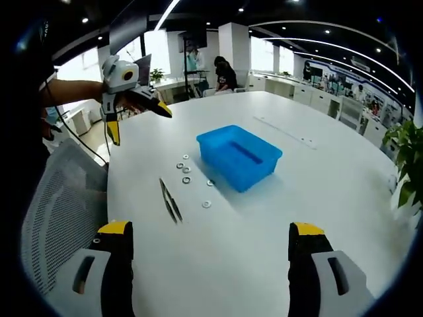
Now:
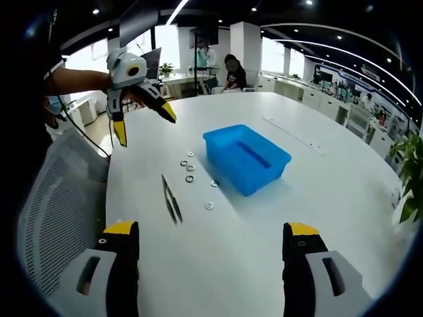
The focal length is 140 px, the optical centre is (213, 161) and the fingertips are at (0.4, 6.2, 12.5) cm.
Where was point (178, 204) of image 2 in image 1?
[177, 204]
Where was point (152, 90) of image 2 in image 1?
[145, 93]
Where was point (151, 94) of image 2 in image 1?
[145, 96]
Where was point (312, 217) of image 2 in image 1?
[307, 210]
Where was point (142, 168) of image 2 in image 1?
[139, 173]
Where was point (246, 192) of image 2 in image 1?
[241, 189]
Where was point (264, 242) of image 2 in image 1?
[262, 236]
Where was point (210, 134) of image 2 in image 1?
[203, 136]
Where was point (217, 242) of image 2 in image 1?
[216, 238]
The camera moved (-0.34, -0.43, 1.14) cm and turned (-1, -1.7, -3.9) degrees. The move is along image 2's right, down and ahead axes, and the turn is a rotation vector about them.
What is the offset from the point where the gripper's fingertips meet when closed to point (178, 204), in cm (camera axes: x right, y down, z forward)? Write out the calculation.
Same point in image 1: (177, 204)
Lens distortion: small
Without the rotation = (177, 204) rotated by (1, 1.7, 3.9) degrees = (179, 199)
Disparity in y = 199 − 204 = -5 px, too small to triangulate
Depth ≈ 23.2 cm
Right of the camera ≈ -6.1 cm
Down from the camera ≈ 7.5 cm
Offset = (right, down, depth) − fingertips = (-6.1, 7.5, 23.2) − (0.4, 6.2, 12.5) = (-6.5, 1.3, 10.7) cm
Between the fingers? no
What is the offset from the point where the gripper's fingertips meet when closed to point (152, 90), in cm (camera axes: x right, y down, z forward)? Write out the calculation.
Same point in image 1: (145, 93)
Lens distortion: too large to triangulate
Depth ≈ 24.0 cm
Right of the camera ≈ -12.4 cm
Down from the camera ≈ -14.4 cm
Offset = (right, down, depth) − fingertips = (-12.4, -14.4, 24.0) − (0.4, 6.2, 12.5) = (-12.8, -20.6, 11.5) cm
Between the fingers? no
